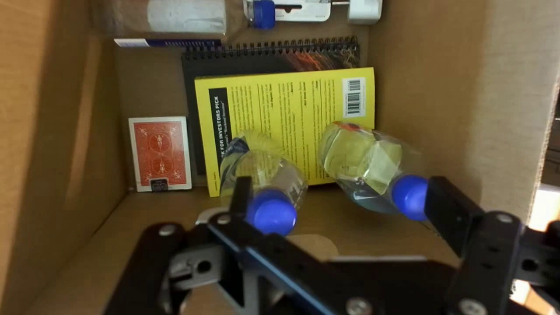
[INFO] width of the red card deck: 6 centimeters
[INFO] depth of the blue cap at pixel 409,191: 23 centimeters
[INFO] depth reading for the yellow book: 37 centimeters
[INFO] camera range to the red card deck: 38 centimeters
